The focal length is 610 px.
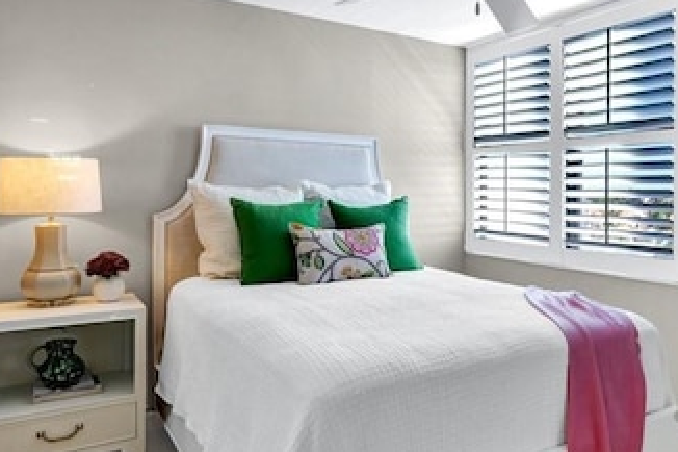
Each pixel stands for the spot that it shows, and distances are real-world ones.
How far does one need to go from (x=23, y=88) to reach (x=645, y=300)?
341 centimetres

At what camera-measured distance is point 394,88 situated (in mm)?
4338

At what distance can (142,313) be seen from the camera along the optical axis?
3066mm

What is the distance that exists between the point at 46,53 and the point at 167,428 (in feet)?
6.50

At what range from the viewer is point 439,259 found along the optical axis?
15.0 ft

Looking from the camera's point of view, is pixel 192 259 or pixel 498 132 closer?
pixel 192 259

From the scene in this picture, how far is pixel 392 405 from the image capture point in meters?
1.74

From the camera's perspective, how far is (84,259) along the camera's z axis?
11.4ft

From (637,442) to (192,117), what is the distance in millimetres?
2862

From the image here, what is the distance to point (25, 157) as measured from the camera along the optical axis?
132 inches

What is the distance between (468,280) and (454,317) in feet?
2.90

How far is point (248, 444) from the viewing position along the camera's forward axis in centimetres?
197

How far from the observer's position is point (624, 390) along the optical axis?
2097 millimetres

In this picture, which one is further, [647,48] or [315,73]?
[315,73]

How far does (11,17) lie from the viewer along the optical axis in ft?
10.8

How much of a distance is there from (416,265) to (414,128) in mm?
1323

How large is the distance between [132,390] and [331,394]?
1.74 meters

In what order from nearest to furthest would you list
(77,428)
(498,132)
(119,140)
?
(77,428)
(119,140)
(498,132)

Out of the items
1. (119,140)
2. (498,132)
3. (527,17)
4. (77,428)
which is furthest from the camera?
(498,132)

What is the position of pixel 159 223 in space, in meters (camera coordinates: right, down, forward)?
(-0.95, -0.02, 3.57)

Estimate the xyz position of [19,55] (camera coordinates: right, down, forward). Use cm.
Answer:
(-153, -85, 332)

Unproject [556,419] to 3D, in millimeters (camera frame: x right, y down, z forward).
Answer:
(742, 656, 2010)

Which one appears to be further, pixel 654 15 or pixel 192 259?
pixel 192 259
